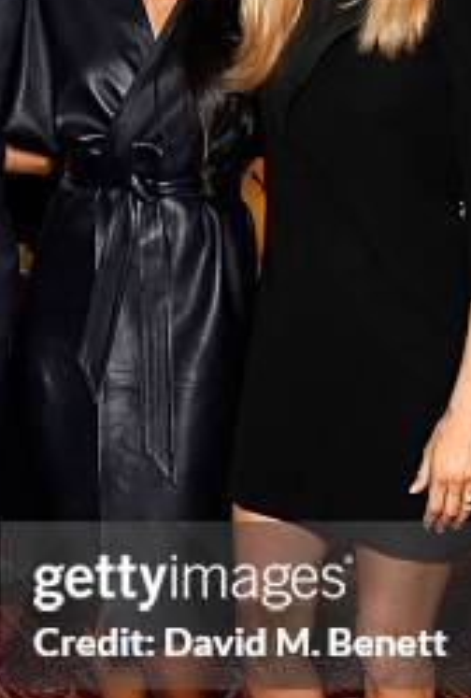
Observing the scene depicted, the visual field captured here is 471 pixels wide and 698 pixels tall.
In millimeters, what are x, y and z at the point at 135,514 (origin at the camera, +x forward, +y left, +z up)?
(2075, 136, -226)

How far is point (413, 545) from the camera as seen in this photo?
73.2 inches

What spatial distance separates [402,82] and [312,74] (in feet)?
0.39

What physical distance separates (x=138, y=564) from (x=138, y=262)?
1.45 feet

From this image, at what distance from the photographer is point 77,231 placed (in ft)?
6.69

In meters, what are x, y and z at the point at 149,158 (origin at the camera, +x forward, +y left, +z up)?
(1.99, 0.11, 0.25)

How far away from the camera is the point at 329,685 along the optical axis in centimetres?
308

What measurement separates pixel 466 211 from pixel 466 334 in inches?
6.0

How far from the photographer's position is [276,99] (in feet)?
6.09

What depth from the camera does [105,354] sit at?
6.67ft

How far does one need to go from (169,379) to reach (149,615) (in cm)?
37

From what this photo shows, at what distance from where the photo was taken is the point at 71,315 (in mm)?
2045

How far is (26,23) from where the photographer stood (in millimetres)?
2032

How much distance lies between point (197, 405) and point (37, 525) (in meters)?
0.32

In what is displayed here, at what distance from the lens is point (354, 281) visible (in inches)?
72.0

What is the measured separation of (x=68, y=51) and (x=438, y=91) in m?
0.53

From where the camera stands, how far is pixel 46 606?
3.02 metres

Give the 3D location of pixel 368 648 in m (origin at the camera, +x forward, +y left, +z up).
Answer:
(1.91, -0.16, -0.37)
